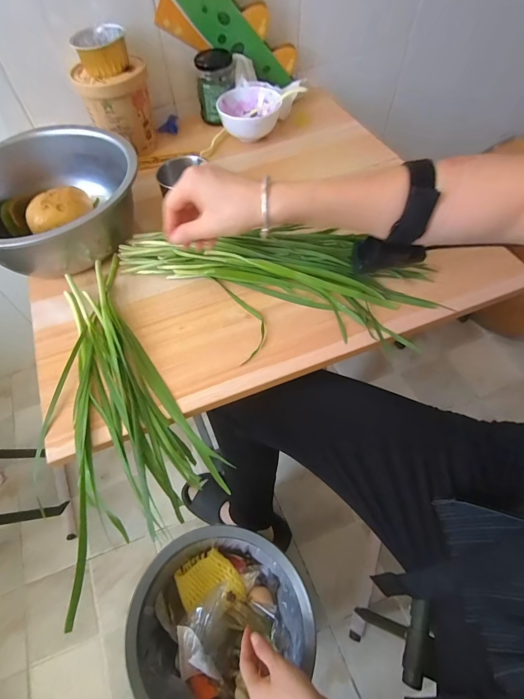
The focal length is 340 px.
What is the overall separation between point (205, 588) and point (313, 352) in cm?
47.6

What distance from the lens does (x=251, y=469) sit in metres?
0.723

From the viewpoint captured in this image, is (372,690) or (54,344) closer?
(54,344)

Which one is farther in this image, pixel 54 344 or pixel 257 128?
pixel 257 128

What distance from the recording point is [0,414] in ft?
3.127

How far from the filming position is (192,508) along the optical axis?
30.54 inches

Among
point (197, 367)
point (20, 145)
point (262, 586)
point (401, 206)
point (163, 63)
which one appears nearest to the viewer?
point (401, 206)

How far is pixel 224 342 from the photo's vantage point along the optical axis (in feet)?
1.302

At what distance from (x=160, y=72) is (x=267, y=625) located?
38.28 inches

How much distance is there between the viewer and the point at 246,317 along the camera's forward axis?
1.369 ft

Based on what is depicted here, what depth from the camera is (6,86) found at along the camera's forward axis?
0.584 m

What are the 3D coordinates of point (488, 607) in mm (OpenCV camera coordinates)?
(233, 270, 345)

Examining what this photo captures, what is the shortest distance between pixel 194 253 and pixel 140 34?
1.458 feet

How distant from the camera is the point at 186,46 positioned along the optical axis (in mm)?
630

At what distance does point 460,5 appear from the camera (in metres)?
1.200

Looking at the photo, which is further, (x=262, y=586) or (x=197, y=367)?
(x=262, y=586)

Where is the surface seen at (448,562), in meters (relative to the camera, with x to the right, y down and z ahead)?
(0.212, 0.248, 0.384)

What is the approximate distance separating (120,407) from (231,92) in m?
0.598

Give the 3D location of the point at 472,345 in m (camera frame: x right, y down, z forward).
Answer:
(0.622, 0.000, 1.073)

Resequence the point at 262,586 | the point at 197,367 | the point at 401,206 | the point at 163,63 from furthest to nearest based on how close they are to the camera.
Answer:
1. the point at 163,63
2. the point at 262,586
3. the point at 197,367
4. the point at 401,206

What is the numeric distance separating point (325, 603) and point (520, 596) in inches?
19.26

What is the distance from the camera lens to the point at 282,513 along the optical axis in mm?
793

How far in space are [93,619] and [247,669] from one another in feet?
1.691
